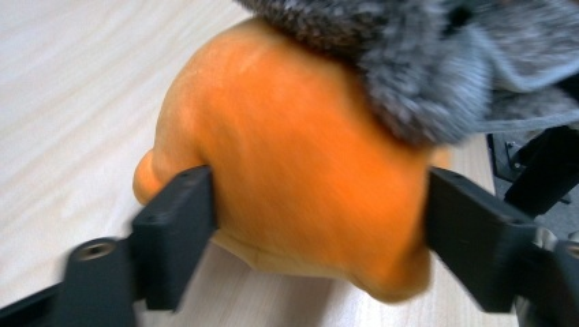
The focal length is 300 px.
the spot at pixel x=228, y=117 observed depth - 8.5 cm
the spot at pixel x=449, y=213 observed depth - 8.0 cm
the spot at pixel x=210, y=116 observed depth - 8.7 cm
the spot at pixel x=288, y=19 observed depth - 9.2 cm
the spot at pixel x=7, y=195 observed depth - 15.9 cm
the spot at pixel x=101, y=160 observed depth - 18.2 cm
